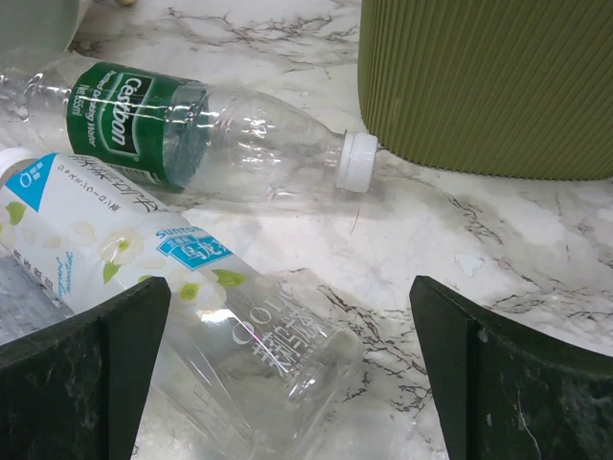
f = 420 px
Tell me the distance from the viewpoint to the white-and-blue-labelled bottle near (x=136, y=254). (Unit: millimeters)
roughly 161 mm
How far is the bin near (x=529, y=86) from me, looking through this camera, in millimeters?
roughly 213 mm
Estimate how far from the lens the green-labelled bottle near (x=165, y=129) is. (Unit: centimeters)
roughly 21.7 cm
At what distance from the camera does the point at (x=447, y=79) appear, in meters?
roughly 0.222 m
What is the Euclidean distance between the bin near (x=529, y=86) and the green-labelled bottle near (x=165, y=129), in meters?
roughly 0.190 m
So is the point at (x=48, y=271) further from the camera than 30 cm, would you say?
no
